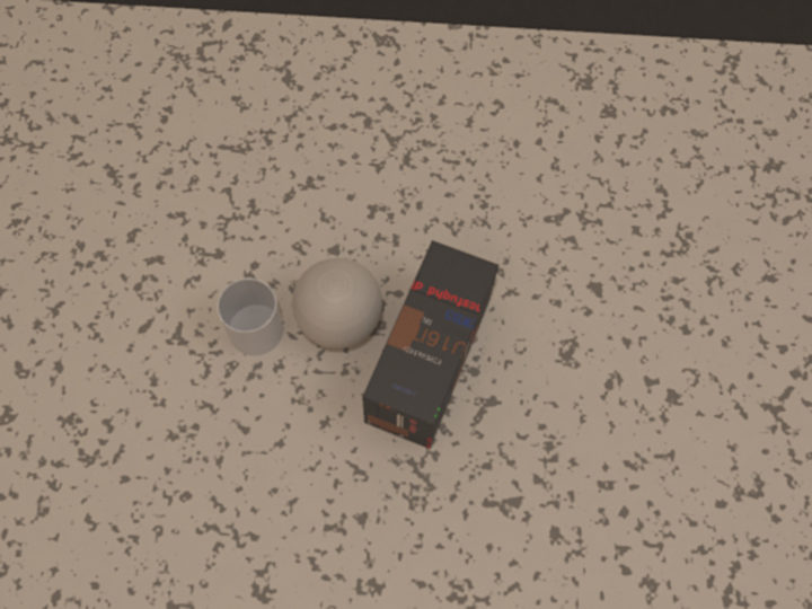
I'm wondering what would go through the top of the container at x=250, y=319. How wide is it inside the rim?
4.0 centimeters
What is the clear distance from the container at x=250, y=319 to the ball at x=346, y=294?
1.0 centimeters
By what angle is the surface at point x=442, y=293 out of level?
0°
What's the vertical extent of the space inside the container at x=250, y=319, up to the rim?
4.6 centimeters
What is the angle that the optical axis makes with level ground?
67°
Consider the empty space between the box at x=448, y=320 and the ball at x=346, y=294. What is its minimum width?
1.7 centimeters
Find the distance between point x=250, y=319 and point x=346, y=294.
9.8 centimeters
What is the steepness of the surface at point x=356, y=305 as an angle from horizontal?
38°
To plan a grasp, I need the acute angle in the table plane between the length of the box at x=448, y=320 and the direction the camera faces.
19°
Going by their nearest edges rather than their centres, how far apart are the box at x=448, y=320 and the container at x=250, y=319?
8.4 centimeters
